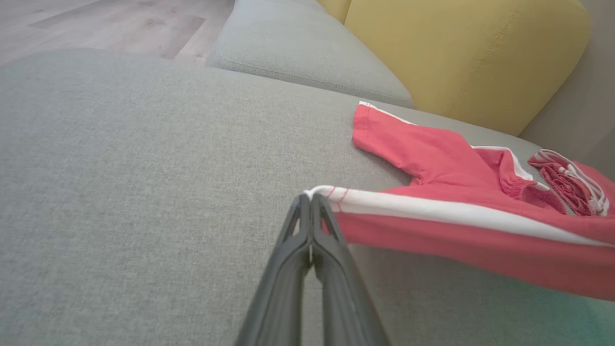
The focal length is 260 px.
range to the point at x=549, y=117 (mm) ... 692
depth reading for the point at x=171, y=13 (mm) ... 1969
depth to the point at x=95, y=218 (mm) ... 170
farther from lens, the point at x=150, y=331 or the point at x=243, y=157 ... point at x=243, y=157
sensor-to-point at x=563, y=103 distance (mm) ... 662
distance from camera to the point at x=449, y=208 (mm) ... 125
